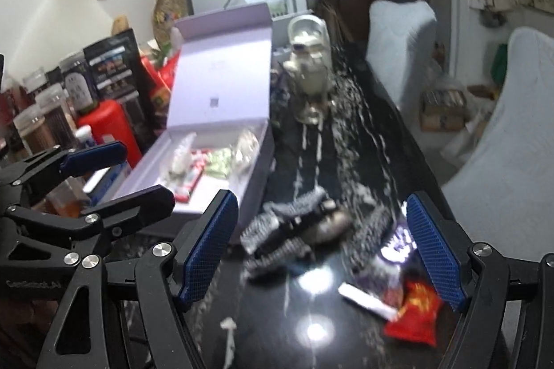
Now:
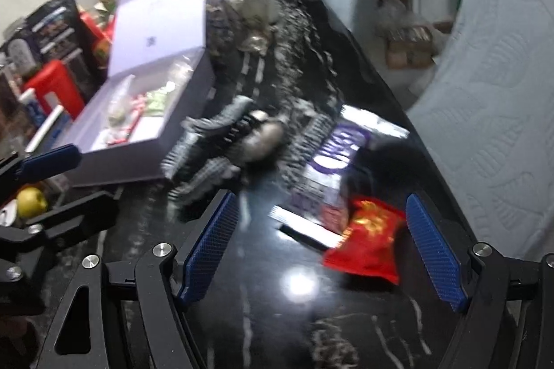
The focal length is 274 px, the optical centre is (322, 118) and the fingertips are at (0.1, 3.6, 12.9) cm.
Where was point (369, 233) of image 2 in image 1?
[419, 310]
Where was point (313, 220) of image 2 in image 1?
[375, 296]
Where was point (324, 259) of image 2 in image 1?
[384, 329]
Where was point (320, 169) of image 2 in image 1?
[385, 260]
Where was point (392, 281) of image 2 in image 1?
[431, 344]
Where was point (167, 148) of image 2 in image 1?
[245, 223]
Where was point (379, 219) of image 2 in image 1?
[427, 300]
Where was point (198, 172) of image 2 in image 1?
[277, 250]
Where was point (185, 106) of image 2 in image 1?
[254, 180]
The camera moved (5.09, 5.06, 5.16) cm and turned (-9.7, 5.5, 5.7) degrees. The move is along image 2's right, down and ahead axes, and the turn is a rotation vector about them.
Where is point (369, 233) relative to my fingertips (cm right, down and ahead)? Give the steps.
In image 1: (419, 310)
Lens distortion: too large to triangulate
Depth ≈ 17.1 cm
Right of the camera ≈ 3.2 cm
Down from the camera ≈ 7.7 cm
Offset = (right, down, depth) − fingertips = (3.2, 7.7, 17.1) − (0.1, 3.6, 12.9) = (3.1, 4.1, 4.2) cm
Would the fingertips close on that exact spot? no
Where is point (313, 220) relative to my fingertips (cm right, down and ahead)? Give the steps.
In image 1: (375, 296)
Lens distortion: too large to triangulate
Depth ≈ 20.2 cm
Right of the camera ≈ -0.7 cm
Down from the camera ≈ 7.8 cm
Offset = (right, down, depth) − fingertips = (-0.7, 7.8, 20.2) − (0.1, 3.6, 12.9) = (-0.8, 4.2, 7.3) cm
Would the fingertips close on that exact spot? no
